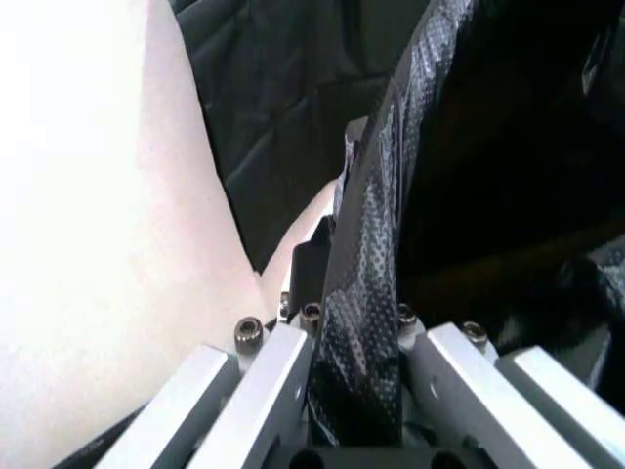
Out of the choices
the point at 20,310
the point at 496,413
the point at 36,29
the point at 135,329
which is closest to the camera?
the point at 496,413

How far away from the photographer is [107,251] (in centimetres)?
36.1

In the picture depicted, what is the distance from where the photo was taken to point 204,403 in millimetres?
72

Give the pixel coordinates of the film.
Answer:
(366,275)

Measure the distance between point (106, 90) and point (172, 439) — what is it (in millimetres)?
316

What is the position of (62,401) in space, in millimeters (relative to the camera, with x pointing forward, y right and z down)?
(419, -335, 166)

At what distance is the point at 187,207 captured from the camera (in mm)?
384

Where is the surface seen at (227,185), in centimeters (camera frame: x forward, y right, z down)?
(32.9, -8.7, -4.0)

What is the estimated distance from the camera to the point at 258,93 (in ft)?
1.011

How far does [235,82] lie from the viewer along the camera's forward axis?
0.934 ft

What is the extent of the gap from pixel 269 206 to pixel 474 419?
0.327 meters

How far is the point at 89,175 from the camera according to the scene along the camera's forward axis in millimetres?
319

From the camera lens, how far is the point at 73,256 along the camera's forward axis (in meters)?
0.347

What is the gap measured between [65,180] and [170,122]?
0.110 meters

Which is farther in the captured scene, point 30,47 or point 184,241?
point 184,241

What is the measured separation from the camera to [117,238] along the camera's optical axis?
14.20 inches

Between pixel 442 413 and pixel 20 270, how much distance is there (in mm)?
421

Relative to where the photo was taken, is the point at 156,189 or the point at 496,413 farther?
the point at 156,189
